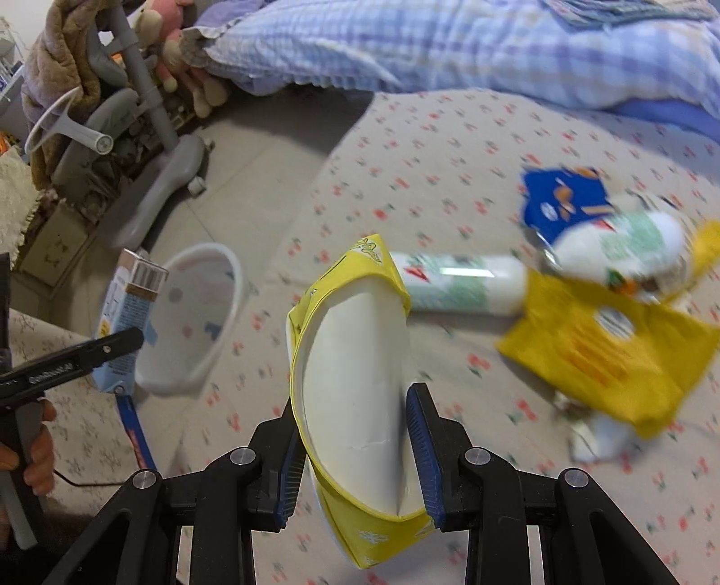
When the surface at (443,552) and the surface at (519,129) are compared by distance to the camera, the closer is the surface at (443,552).
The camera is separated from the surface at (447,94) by 34.0 centimeters.
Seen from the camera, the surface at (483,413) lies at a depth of 18.3 centimeters.
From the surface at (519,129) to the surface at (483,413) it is 28.8 centimeters.
